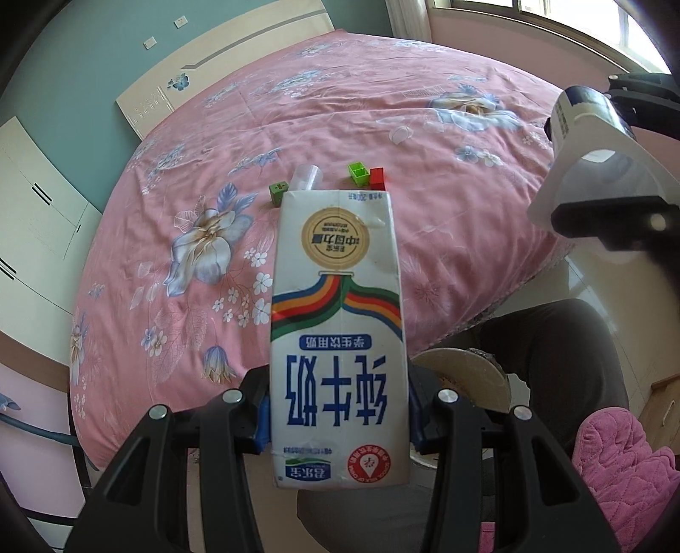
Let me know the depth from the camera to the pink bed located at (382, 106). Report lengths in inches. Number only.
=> 19.4
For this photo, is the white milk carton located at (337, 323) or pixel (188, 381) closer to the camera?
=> white milk carton located at (337, 323)
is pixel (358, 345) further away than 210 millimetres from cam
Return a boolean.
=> false
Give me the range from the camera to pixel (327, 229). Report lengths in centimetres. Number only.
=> 10.1
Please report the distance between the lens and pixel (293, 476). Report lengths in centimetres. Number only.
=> 6.8
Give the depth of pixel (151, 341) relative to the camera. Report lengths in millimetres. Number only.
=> 344
